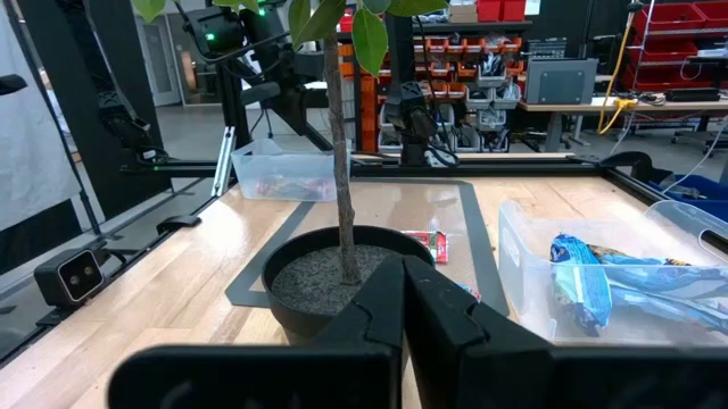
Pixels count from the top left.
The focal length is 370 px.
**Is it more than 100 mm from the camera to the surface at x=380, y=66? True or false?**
True

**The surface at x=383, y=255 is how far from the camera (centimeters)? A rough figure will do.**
The depth is 29 cm.

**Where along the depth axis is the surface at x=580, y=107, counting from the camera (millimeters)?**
It's about 2012 mm away.

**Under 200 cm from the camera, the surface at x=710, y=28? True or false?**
False

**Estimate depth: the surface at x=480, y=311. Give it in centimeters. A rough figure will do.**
Estimated at 7 cm.

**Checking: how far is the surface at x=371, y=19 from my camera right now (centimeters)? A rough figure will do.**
17 cm from the camera.

